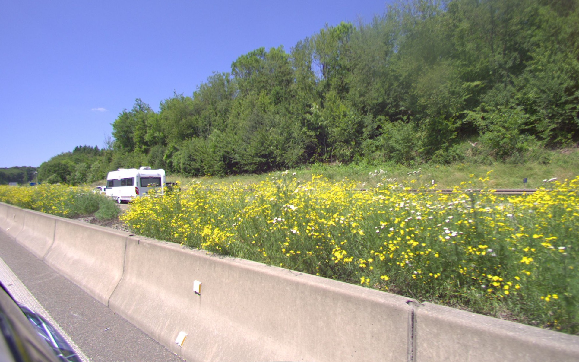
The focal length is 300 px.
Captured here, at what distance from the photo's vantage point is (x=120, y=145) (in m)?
79.6

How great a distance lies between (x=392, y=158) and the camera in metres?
32.3

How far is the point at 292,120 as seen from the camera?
46.7m

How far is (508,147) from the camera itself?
2408cm

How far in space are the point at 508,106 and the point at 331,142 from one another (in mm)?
18579

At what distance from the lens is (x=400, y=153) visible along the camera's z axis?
101ft

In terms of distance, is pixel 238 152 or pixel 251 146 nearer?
pixel 251 146

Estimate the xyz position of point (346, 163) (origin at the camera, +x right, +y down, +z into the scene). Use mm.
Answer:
(7549, -1924, 37115)

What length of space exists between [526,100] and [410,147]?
422 inches

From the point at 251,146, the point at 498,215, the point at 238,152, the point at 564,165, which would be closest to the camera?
the point at 498,215

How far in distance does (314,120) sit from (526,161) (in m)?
21.7

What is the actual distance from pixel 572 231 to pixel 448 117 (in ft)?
111

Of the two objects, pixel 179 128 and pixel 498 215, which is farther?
pixel 179 128

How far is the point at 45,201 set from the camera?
8.41 meters

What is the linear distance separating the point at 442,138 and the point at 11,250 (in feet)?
101

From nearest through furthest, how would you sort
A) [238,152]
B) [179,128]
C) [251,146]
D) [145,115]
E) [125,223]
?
[125,223] < [251,146] < [238,152] < [179,128] < [145,115]

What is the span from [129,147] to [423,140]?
244 feet

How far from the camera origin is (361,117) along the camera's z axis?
122ft

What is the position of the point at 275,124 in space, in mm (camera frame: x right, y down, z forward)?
(-1407, -7761, 42970)

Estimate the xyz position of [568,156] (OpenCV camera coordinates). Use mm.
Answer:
(19545, -1596, 20764)

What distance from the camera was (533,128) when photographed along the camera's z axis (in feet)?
91.5

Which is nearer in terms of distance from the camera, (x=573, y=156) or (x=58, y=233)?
(x=58, y=233)

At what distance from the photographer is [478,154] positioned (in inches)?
1102
